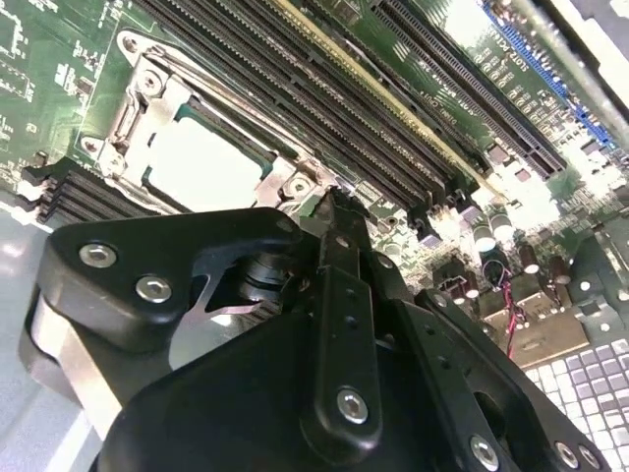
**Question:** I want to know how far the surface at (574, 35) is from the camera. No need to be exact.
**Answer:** 6cm

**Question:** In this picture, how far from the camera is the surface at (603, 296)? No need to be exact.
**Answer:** 16cm

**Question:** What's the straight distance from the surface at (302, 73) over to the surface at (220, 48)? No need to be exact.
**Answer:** 3cm

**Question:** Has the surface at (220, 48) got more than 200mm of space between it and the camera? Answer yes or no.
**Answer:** No

